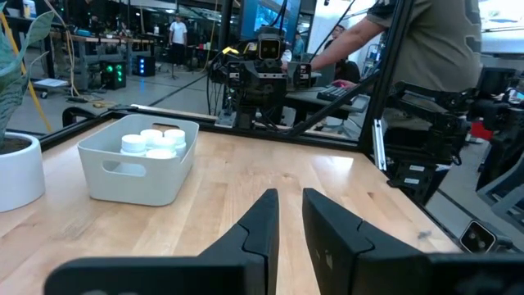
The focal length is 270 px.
- How big is the sideways gap from the hand to the basket at [140, 167], and which way?
[A] 0.18 meters to the right
[B] 0.18 meters to the left
- B
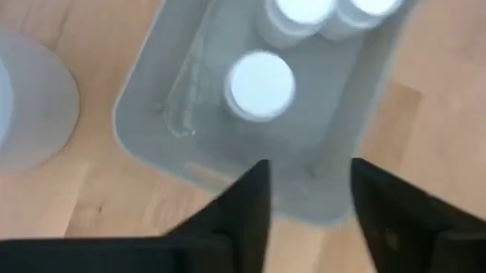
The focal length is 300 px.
- How big is the sideways gap from the hand to the white pot at [17, 107], and which way?
[A] 0.14 meters to the right
[B] 0.14 meters to the left
- B
